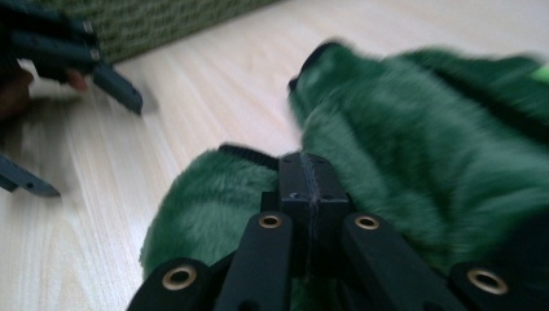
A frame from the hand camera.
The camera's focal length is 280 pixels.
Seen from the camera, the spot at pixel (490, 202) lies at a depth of 0.094 m.
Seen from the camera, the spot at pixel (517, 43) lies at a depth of 0.225 m.
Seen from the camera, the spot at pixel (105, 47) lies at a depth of 0.262 m.
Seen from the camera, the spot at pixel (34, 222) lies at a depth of 0.179 m.
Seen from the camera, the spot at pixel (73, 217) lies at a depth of 0.177 m.
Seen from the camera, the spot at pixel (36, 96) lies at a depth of 0.267 m.
